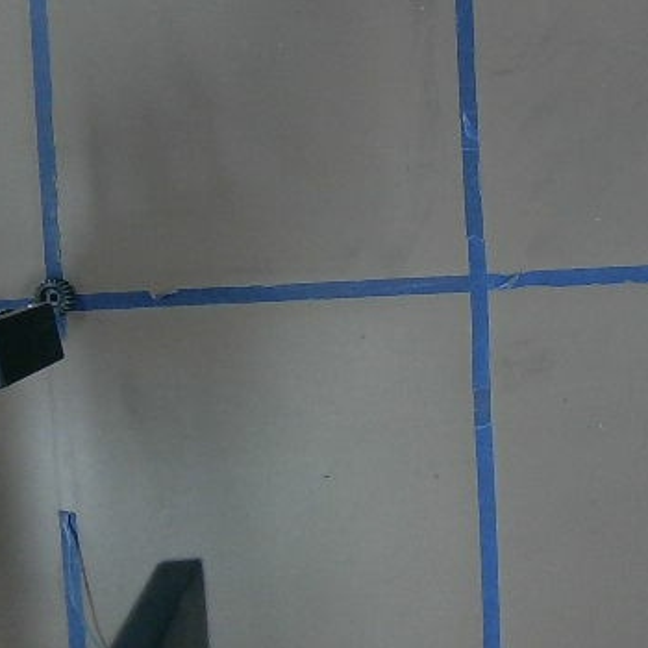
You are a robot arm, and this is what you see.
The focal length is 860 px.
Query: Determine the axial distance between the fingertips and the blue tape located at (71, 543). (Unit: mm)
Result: 335mm.
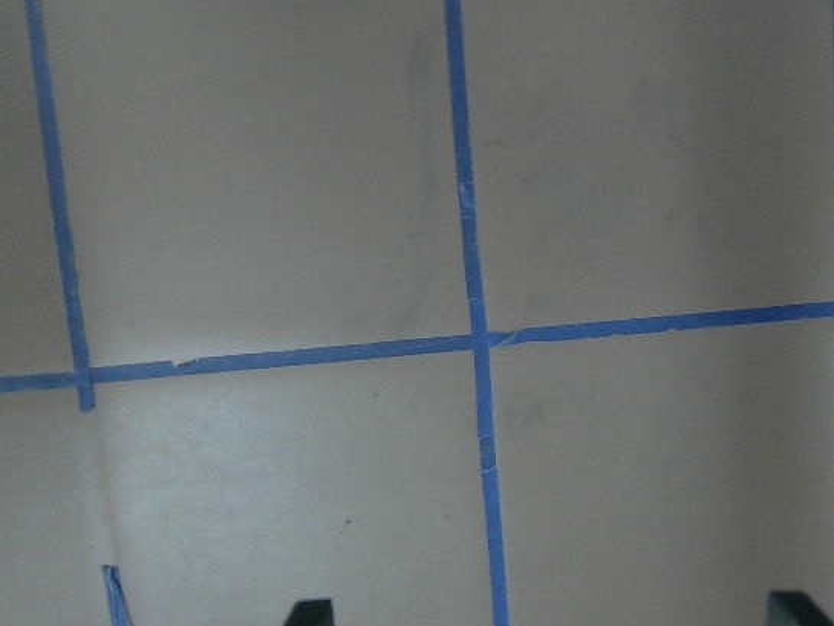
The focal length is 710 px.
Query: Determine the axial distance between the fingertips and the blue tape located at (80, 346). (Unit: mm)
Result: 283mm.
